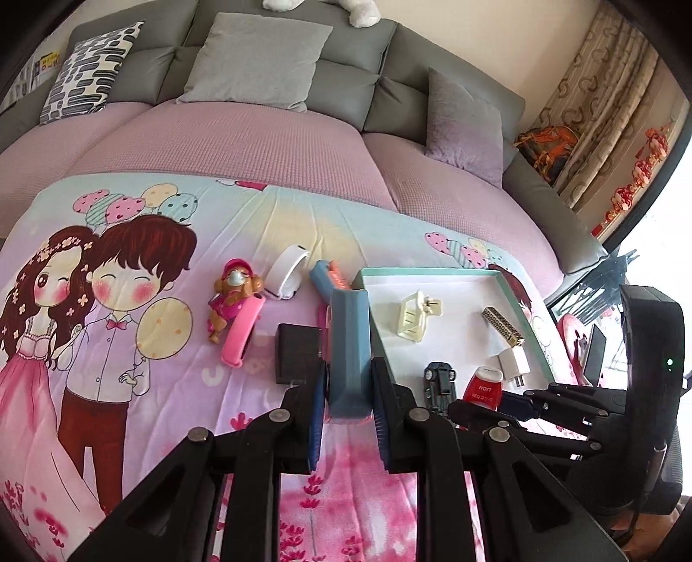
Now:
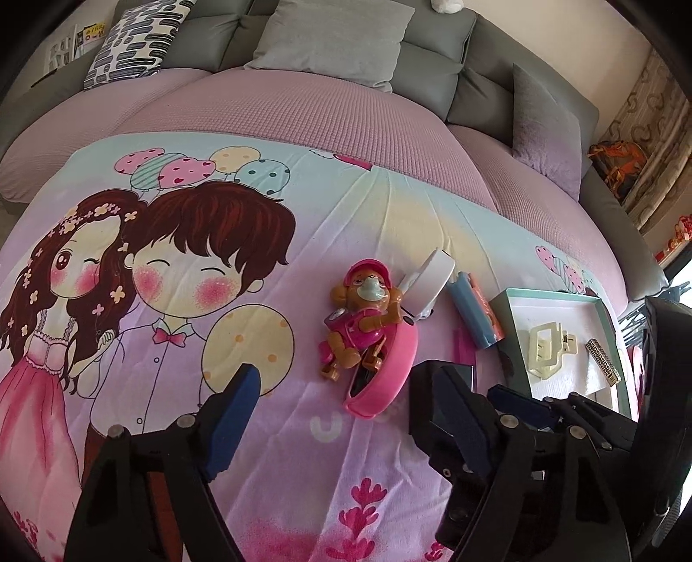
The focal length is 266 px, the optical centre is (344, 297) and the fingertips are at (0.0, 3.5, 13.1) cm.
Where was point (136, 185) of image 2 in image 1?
[90, 221]
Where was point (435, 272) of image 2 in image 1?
[284, 261]
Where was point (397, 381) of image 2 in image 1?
[241, 338]
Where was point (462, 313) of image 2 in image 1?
[319, 291]
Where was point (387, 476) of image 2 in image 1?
[257, 411]
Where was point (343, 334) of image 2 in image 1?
[217, 310]
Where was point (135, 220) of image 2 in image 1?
[91, 248]
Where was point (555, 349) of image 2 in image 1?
[418, 313]
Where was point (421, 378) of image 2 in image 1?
[277, 338]
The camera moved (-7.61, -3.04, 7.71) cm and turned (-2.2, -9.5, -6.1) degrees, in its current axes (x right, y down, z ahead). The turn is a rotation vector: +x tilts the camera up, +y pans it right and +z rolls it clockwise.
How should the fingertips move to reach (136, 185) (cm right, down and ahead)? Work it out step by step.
Same point in image 1: (90, 221)
Lens distortion: too large to triangulate
Depth by eye ≈ 19.0 cm
Right of the camera ≈ -21.2 cm
Down from the camera ≈ -11.4 cm
From the fingertips = (right, down, depth) - fingertips = (-21.2, -11.4, 19.0) - (0.0, 3.5, 13.1) = (-21.2, -14.9, 5.9) cm
Would closing now pinch that exact spot? no
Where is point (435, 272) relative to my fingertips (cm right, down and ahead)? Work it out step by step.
Same point in image 1: (284, 261)
Lens distortion: small
Corrected for the turn = (284, 261) rotated by (2.2, 9.5, 6.1) degrees = (333, 248)
Shift in x = 333 - 435 = -102 px
Pixels from centre = 333 - 344 = -11 px
Depth = (focal length · move right - pixels from centre · move ahead) / shift = (266 · (-7.61) - (-11) · 7.71) / (-102) = (-2024.26 - (-84.81)) / (-102) = -1939.45 / (-102) = 19.0 cm
Right of the camera ≈ 6.8 cm
Down from the camera ≈ -1.9 cm
From the fingertips = (right, down, depth) - fingertips = (6.8, -1.9, 19.0) - (0.0, 3.5, 13.1) = (6.8, -5.4, 5.9) cm
Would closing now pinch that exact spot? no
